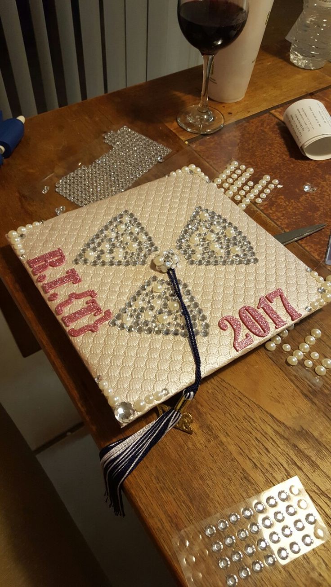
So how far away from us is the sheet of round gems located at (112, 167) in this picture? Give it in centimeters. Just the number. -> 59.7
